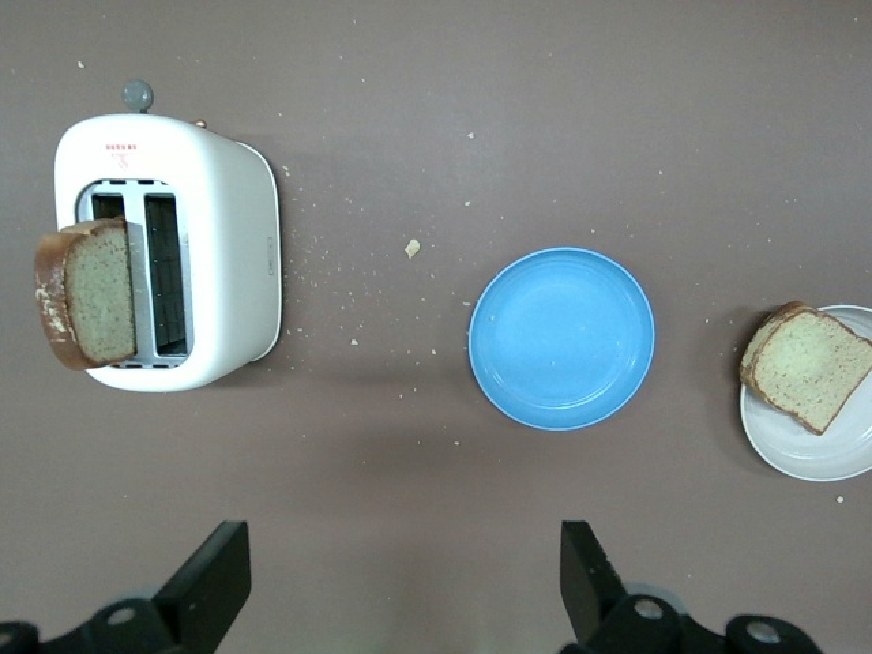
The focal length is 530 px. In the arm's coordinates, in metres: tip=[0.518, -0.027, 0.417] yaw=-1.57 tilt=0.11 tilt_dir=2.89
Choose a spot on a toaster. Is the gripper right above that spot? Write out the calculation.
Toaster: pixel (195, 196)
Spot straight below the gripper: (441, 314)
Offset right in the picture ~ -0.184 m
Offset up in the picture ~ 0.120 m
Picture right, in the arm's axes = (cos(yaw), sin(yaw)) = (cos(-1.57), sin(-1.57)) = (0.001, -1.000)
Picture up, in the arm's axes = (-sin(yaw), cos(yaw)) = (1.000, 0.001)
Move = offset right * picture right + offset up * picture up = -0.184 * (0.001, -1.000) + 0.120 * (1.000, 0.001) = (0.120, 0.184) m
Goal = tip + move = (0.518, -0.027) + (0.120, 0.184) = (0.638, 0.157) m
Distance to move = sqrt(0.120**2 + 0.184**2) = 0.220 m
Lined up (within 0.02 m)? 0.220 >= 0.02, so no
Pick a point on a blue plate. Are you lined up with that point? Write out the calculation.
Blue plate: pixel (562, 330)
Spot straight below the gripper: (441, 314)
Offset right in the picture ~ 0.132 m
Offset up in the picture ~ -0.018 m
Picture right, in the arm's axes = (cos(yaw), sin(yaw)) = (cos(-1.57), sin(-1.57)) = (0.001, -1.000)
Picture up, in the arm's axes = (-sin(yaw), cos(yaw)) = (1.000, 0.001)
Move = offset right * picture right + offset up * picture up = 0.132 * (0.001, -1.000) + (-0.018) * (1.000, 0.001) = (-0.018, -0.132) m
Goal = tip + move = (0.518, -0.027) + (-0.018, -0.132) = (0.500, -0.159) m
Distance to move = sqrt((-0.018)**2 + (-0.132)**2) = 0.133 m
Lined up (within 0.02 m)? 0.133 >= 0.02, so no
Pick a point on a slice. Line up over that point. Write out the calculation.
Slice: pixel (83, 262)
Spot straight below the gripper: (441, 314)
Offset right in the picture ~ -0.242 m
Offset up in the picture ~ 0.074 m
Picture right, in the arm's axes = (cos(yaw), sin(yaw)) = (cos(-1.57), sin(-1.57)) = (0.001, -1.000)
Picture up, in the arm's axes = (-sin(yaw), cos(yaw)) = (1.000, 0.001)
Move = offset right * picture right + offset up * picture up = -0.242 * (0.001, -1.000) + 0.074 * (1.000, 0.001) = (0.074, 0.242) m
Goal = tip + move = (0.518, -0.027) + (0.074, 0.242) = (0.592, 0.215) m
Distance to move = sqrt(0.074**2 + 0.242**2) = 0.253 m
Lined up before moving (within 0.02 m)? 0.253 >= 0.02, so no
